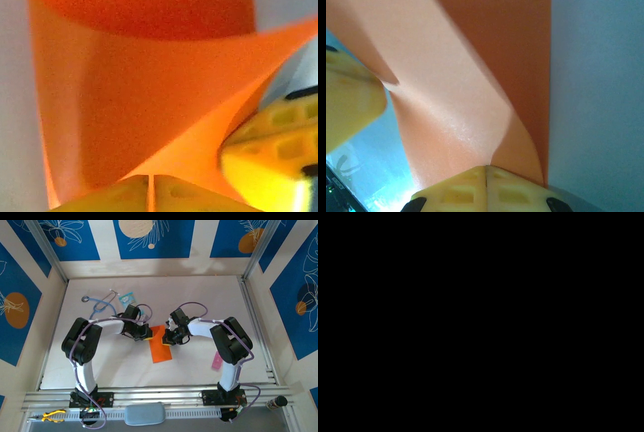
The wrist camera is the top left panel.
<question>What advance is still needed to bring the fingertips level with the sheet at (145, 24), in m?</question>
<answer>The sheet at (145, 24) is 0.024 m ahead.</answer>
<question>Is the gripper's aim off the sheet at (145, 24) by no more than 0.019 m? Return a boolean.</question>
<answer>false</answer>
